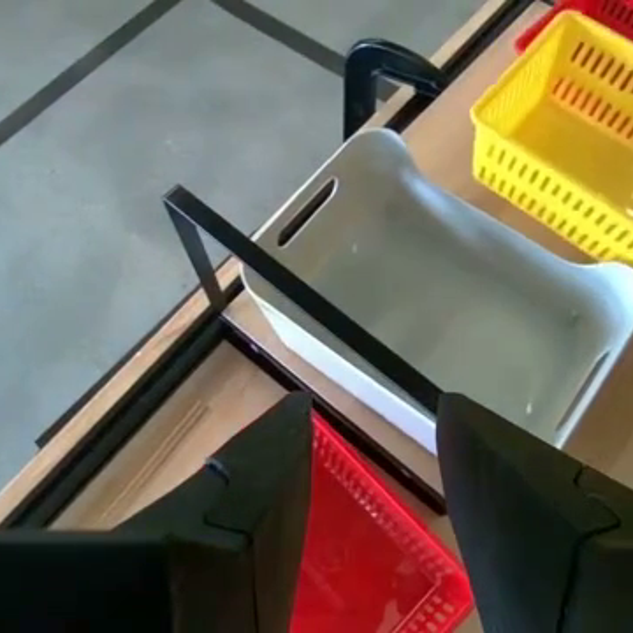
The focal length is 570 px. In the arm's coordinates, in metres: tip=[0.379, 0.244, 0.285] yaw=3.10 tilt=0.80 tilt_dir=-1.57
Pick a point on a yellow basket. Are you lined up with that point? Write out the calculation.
Yellow basket: at (612, 141)
Spot straight below the gripper: (372, 546)
Gap right in the image ≈ 0.194 m
Gap up in the image ≈ 0.285 m
Image right, in the arm's axes = (cos(yaw), sin(yaw)) = (cos(3.10), sin(3.10)) = (-0.999, 0.042)
Image up, in the arm's axes = (-sin(yaw), cos(yaw)) = (-0.042, -0.999)
Move = gap right · image right + gap up · image up = 0.194 · (-0.999, 0.042) + 0.285 · (-0.042, -0.999) = (-0.206, -0.277) m
Target = tip + move = (0.379, 0.244) + (-0.206, -0.277) = (0.173, -0.033) m
Length of the move = √((-0.206)² + (-0.277)²) = 0.345 m
Lined up (within 0.02 m)? 0.345 ≥ 0.02, so no
